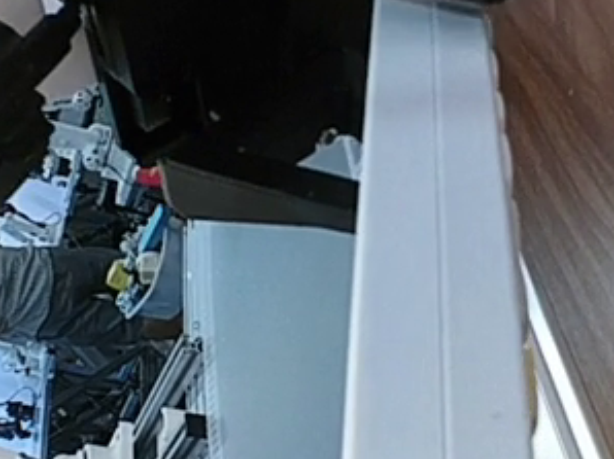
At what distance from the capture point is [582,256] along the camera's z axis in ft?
1.03

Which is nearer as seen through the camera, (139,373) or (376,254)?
(376,254)

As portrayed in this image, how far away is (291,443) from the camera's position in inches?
22.13

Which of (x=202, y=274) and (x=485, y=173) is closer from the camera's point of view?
(x=485, y=173)

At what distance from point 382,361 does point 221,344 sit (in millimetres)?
726

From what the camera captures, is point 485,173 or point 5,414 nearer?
point 485,173

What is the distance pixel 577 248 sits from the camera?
1.043 feet

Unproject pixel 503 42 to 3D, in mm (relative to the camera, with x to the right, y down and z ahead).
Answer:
(120, -115, 406)

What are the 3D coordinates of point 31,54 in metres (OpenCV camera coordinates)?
(-0.060, -0.036, 0.141)

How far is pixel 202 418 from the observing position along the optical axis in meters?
0.79

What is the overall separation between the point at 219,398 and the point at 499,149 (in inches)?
28.01

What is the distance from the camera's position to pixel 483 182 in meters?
0.09

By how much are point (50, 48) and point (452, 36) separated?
0.304 feet

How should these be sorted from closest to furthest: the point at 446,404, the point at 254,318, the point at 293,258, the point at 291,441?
the point at 446,404
the point at 291,441
the point at 293,258
the point at 254,318

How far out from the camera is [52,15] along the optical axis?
0.15 metres

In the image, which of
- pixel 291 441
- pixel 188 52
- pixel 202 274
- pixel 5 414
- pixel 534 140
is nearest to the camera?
pixel 188 52

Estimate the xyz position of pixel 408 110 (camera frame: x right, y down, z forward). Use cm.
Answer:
(1.4, -1.7, 9.5)

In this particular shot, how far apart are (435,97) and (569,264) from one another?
251mm

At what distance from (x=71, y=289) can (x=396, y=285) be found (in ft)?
10.46

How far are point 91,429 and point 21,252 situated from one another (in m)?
1.20

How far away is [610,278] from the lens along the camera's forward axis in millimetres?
293

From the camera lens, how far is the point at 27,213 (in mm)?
3852

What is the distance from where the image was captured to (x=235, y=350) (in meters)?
0.73
